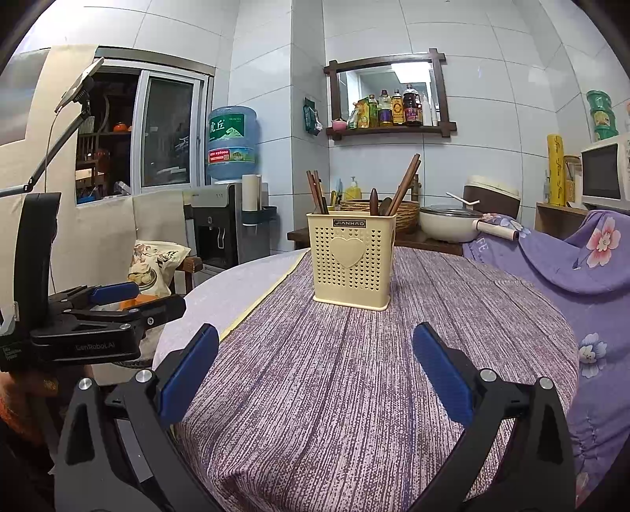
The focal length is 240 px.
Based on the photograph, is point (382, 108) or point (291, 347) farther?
point (382, 108)

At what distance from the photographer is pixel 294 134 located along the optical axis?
1.132 meters

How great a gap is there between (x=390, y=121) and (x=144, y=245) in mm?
1302

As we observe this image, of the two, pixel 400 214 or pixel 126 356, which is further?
pixel 400 214

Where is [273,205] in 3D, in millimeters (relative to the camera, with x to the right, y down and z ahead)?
(-221, -258, 1263)

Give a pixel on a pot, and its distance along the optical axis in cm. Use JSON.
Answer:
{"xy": [449, 225], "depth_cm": 81.1}

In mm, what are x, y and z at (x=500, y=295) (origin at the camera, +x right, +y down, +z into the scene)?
(376, 83, 381)

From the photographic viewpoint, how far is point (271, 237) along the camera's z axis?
4.325 feet

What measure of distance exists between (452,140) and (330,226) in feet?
3.803

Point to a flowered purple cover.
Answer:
(583, 260)

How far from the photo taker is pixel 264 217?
3.676 ft

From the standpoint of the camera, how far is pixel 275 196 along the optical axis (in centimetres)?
124.0

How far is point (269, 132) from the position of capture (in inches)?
45.95

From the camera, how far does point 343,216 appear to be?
1.210ft

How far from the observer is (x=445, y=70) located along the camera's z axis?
3.109ft

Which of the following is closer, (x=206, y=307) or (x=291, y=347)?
(x=291, y=347)

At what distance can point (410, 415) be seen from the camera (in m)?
0.174

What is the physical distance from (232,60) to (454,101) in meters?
1.427

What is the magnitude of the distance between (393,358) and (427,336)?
0.197 meters
